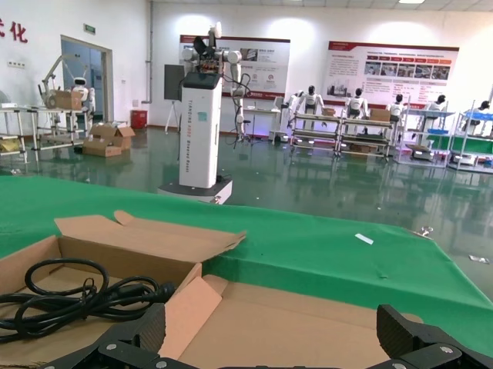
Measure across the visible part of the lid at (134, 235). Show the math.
Actual size ≈ 30.6 cm
Edge pixels: (57, 224), (227, 250)
Apparent size = √((227 - 57)² + (250 - 224)²) = 172 px
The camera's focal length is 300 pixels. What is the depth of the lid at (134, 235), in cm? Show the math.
Depth = focal length · actual size / apparent size = 300 · 30.6 / 172 = 53.4 cm
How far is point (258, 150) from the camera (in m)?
5.760
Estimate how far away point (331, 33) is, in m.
6.049
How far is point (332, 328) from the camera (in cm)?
39.0
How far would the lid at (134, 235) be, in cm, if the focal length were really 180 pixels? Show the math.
Depth = focal length · actual size / apparent size = 180 · 30.6 / 172 = 32.0 cm
